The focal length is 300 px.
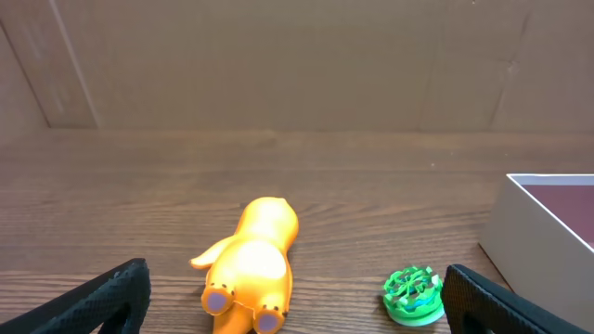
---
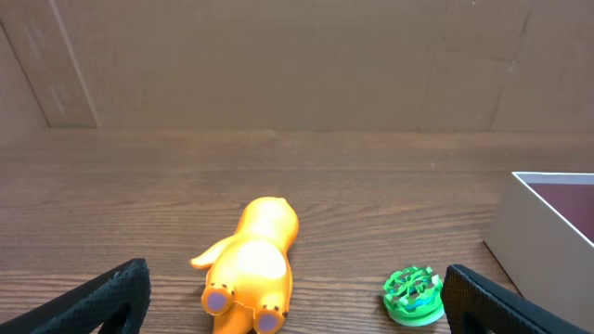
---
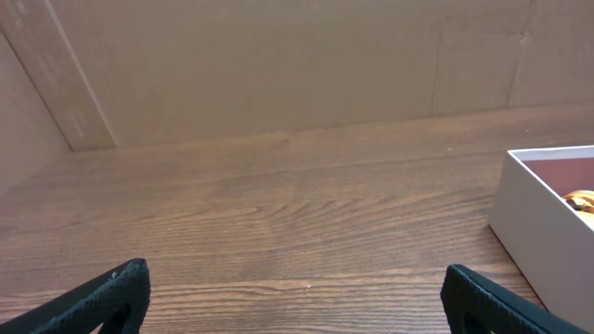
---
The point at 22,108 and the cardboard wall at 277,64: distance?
roughly 49.2 cm
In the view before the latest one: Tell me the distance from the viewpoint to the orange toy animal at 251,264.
roughly 21.7 cm
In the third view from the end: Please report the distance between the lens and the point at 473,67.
roughly 54.3 cm
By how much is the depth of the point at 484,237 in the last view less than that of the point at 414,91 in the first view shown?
25.3 cm
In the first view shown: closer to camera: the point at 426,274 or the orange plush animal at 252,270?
the orange plush animal at 252,270
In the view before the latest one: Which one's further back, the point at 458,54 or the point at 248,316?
the point at 458,54
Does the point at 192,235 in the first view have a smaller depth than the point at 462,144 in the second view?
yes
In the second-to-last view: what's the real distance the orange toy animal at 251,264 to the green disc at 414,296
roughly 13.3 cm
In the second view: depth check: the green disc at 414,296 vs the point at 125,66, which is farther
the point at 125,66
